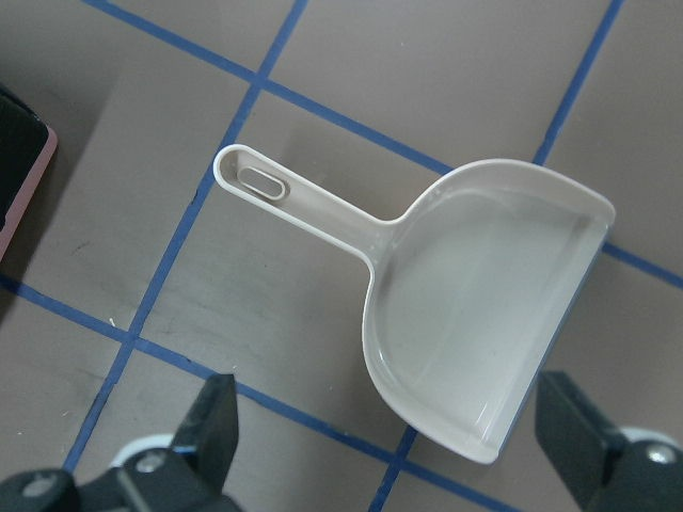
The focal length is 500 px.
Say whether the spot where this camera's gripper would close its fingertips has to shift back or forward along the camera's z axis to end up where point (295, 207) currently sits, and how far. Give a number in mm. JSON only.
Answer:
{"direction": "forward", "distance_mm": 203}

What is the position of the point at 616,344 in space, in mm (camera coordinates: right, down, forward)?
(221, 74, 414)

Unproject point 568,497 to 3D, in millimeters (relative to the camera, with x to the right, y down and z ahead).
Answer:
(181, 201, 411)

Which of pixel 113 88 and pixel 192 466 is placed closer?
pixel 192 466

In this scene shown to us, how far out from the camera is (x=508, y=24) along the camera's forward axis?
0.417 m

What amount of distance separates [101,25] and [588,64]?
0.406 metres

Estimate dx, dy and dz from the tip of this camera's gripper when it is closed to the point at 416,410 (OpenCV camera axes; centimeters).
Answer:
(4.2, 8.7, 24.3)

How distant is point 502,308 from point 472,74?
0.197m

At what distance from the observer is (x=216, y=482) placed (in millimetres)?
80

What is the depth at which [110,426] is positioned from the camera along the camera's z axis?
0.405 meters

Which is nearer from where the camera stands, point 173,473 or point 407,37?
point 173,473

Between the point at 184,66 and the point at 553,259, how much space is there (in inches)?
13.55

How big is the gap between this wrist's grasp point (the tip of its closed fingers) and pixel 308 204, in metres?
0.216

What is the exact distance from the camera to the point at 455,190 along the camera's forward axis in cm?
41.1

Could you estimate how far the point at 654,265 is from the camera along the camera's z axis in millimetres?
416

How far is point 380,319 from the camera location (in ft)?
1.343

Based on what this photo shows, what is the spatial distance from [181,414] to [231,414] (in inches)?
11.84

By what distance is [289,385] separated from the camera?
1.339 ft

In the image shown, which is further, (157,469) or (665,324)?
(665,324)

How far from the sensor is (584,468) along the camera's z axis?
11.3 centimetres

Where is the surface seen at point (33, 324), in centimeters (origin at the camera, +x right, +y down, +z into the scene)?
(-25.7, 5.7, 40.4)

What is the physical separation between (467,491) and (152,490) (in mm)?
382

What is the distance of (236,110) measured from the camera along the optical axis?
1.348 ft

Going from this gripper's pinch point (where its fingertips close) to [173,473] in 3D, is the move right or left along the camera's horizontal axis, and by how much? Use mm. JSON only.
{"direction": "left", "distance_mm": 44}

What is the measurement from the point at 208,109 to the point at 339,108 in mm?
108
